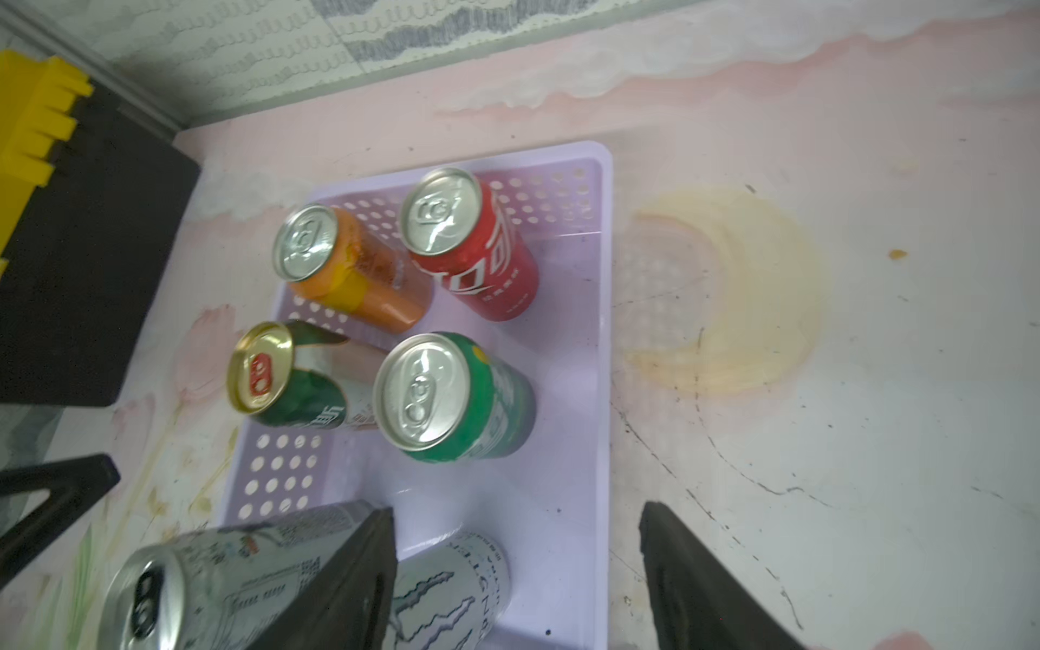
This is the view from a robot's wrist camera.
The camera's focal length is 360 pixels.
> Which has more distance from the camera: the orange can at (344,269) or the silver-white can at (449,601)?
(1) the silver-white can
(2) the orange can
(2) the orange can
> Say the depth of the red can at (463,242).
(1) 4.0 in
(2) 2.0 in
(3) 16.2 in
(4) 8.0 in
(4) 8.0 in
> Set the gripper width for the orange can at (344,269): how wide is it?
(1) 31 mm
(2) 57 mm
(2) 57 mm
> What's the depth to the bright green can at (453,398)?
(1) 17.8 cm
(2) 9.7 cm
(1) 17.8 cm
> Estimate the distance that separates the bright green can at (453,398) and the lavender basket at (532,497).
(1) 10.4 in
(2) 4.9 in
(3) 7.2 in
(2) 4.9 in
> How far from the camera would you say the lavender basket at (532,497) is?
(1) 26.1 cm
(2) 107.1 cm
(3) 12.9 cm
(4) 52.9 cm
(1) 26.1 cm
